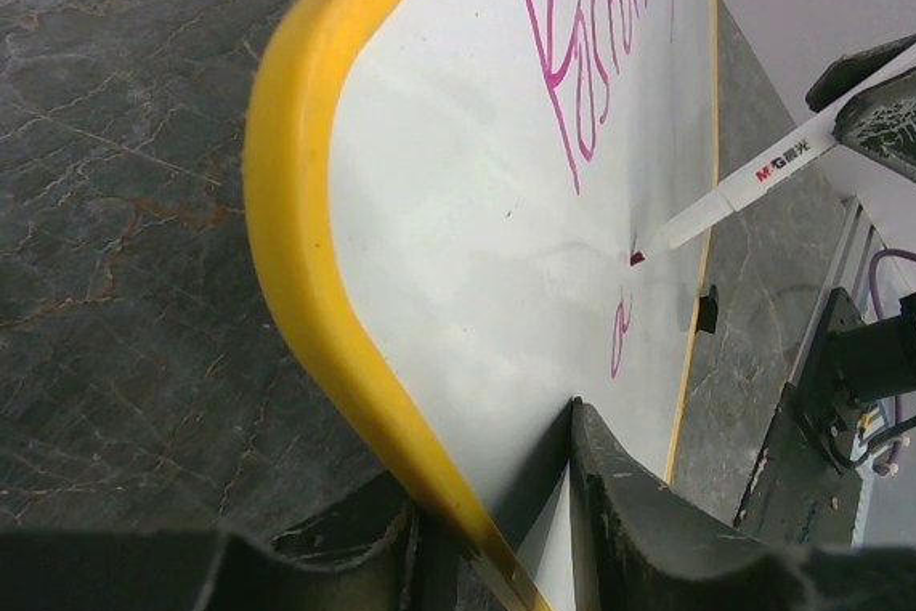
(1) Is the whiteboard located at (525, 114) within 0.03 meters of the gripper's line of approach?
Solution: No.
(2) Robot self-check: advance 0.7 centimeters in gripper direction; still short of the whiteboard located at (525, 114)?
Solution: Yes.
